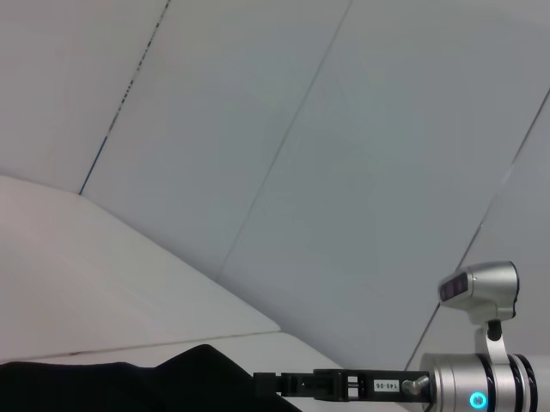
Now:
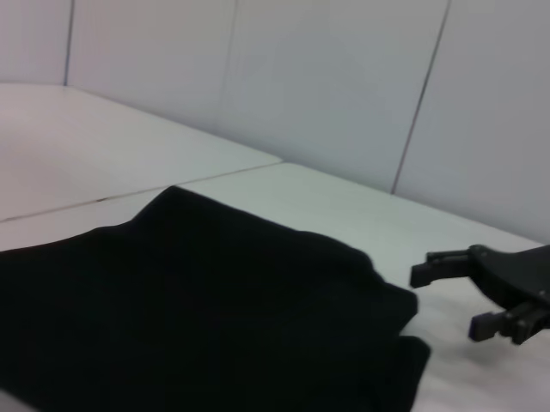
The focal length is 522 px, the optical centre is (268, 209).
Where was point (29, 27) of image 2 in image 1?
[64, 134]
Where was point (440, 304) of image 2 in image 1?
out of view
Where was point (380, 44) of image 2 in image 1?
[407, 238]
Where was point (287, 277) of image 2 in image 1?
out of view
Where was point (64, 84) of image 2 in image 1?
[79, 193]
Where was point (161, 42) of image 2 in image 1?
[189, 179]
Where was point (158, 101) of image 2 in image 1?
[168, 234]
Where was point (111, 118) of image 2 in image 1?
[116, 241]
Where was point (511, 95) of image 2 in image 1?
[538, 326]
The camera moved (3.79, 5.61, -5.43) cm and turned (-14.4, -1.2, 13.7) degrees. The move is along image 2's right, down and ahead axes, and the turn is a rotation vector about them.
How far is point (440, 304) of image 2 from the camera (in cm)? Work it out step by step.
Match in image 1: out of view, so can't triangulate
Depth by eye ≈ 51.3 cm
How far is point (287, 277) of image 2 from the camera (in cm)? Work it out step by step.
Match in image 1: out of view, so can't triangulate
Depth by eye ≈ 47.9 cm
